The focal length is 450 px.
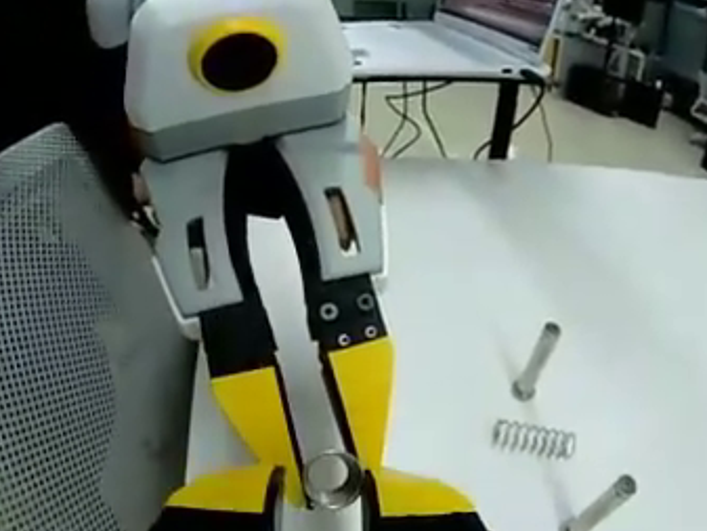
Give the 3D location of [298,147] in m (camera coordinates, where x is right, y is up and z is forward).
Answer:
(-0.019, 0.043, 0.157)

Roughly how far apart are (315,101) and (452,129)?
2.98 m

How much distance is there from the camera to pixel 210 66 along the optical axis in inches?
4.38

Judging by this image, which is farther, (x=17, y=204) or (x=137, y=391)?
(x=137, y=391)

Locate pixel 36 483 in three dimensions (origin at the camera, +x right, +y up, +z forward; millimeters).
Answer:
(-131, -92, 135)

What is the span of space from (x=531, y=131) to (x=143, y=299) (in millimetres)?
3523

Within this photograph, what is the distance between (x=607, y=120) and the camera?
3.93 m

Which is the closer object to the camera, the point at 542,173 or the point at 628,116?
the point at 542,173

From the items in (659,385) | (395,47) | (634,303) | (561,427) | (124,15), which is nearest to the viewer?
(124,15)

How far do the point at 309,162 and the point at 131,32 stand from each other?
0.08 meters

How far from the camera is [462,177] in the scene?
541mm

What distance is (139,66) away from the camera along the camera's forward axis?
0.11m

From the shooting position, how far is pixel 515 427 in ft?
0.82

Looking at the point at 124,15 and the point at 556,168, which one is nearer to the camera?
the point at 124,15

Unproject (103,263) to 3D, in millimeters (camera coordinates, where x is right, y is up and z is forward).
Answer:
(-145, 2, 231)

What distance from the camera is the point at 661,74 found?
369.5 centimetres

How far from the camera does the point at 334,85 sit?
0.449 ft

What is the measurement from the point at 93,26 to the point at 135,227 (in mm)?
175

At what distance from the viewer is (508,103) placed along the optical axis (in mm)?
679

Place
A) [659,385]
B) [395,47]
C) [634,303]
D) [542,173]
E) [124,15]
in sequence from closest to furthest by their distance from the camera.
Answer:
[124,15]
[659,385]
[634,303]
[395,47]
[542,173]

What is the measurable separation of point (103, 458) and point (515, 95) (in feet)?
2.41

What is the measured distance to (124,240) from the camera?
0.26 m

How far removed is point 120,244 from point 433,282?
0.24 m
